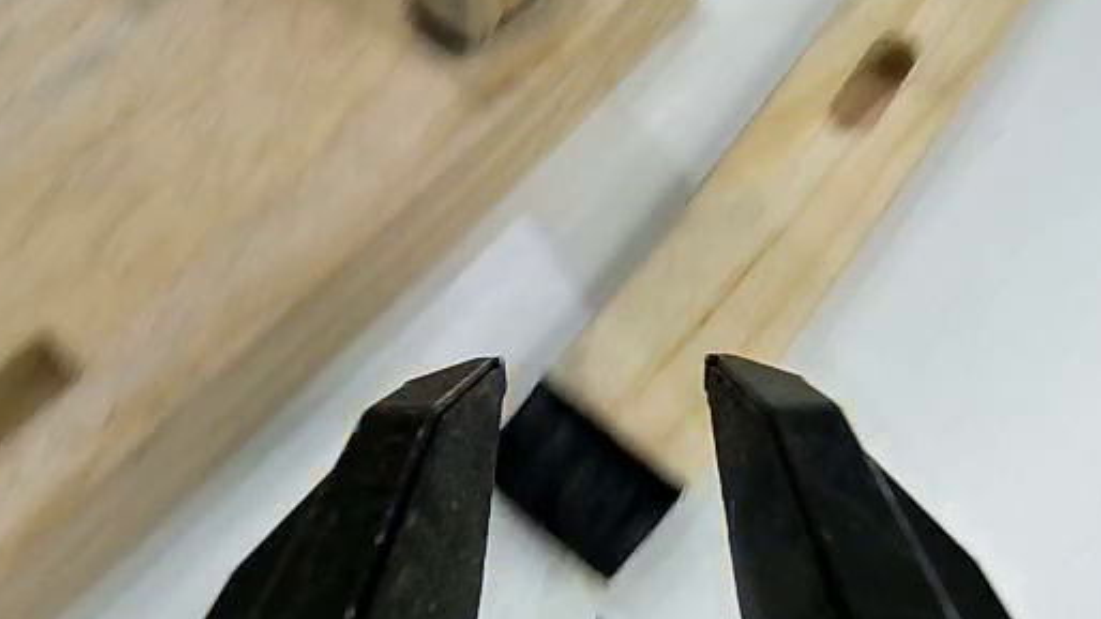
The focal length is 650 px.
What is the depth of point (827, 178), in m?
0.15
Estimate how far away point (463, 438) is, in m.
0.08
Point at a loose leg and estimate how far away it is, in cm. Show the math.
Position in the image: (832, 191)
Endpoints: (744, 131), (871, 230)
Size in the image = sqrt((871 - 744)**2 + (230 - 131)**2) = 161 px
Actual size ~ 3.6 cm
Distance from the camera = focal length * actual size / size in the image = 650 * 3.6 / 161 = 14.5 cm
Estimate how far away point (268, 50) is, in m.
0.14
